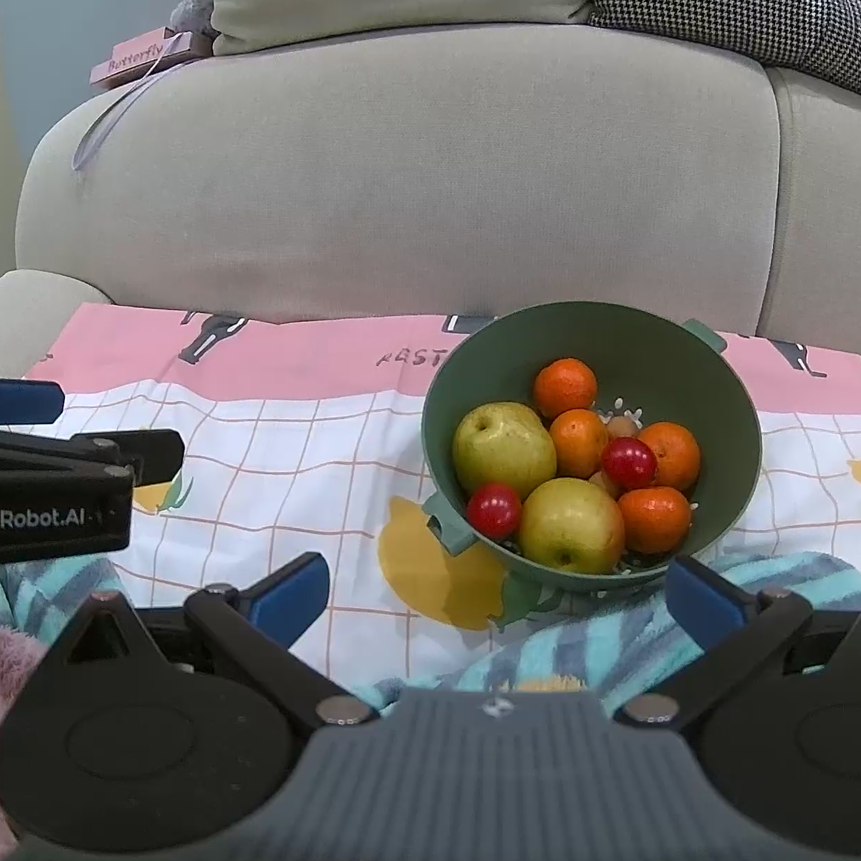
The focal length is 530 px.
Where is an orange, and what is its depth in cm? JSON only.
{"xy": [563, 385], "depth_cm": 31.2}
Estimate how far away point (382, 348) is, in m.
0.444
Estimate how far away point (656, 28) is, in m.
0.364
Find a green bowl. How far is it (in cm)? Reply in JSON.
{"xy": [667, 369], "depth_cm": 33.4}
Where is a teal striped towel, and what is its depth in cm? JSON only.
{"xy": [617, 653], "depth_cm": 16.9}
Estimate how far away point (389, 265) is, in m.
0.446
